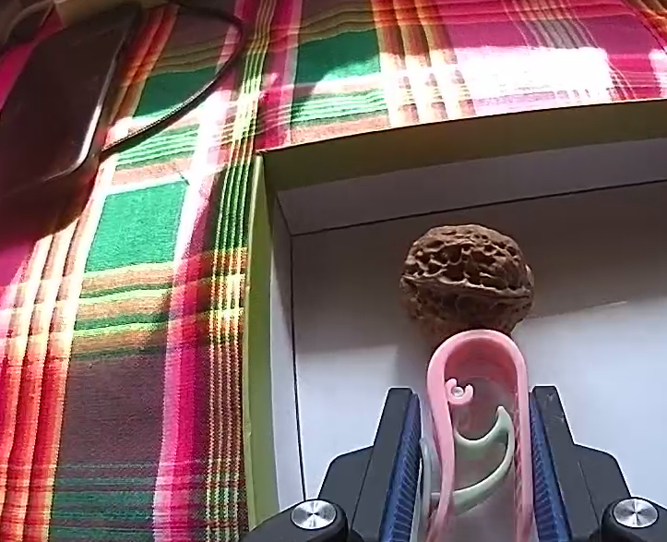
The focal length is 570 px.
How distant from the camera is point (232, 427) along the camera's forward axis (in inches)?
5.75

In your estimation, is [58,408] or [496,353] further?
[58,408]

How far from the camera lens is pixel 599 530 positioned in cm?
6.8

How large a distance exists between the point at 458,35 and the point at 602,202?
11.2cm

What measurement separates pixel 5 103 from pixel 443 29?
0.228m

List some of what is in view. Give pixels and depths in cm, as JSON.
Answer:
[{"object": "pink clip", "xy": [470, 372], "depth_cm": 12.2}, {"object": "walnut", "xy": [468, 286], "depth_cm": 12.5}, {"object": "white box", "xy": [655, 372], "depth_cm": 12.7}, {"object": "plaid cloth", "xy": [470, 40], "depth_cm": 22.5}]

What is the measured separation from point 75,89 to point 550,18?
228mm

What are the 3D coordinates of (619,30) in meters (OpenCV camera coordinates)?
(0.126, -0.113, 0.220)

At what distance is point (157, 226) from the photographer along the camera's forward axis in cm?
19.3

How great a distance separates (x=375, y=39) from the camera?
23.6cm

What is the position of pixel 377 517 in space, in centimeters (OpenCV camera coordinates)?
(0.5, 3.6, 7.8)

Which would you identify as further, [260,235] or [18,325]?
[18,325]

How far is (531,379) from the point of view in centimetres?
13.4

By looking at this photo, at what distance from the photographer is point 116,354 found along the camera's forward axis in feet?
0.545

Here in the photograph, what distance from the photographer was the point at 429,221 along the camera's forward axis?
16.8 cm

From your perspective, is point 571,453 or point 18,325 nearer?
point 571,453

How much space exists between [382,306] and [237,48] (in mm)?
162

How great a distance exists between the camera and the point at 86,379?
164 millimetres
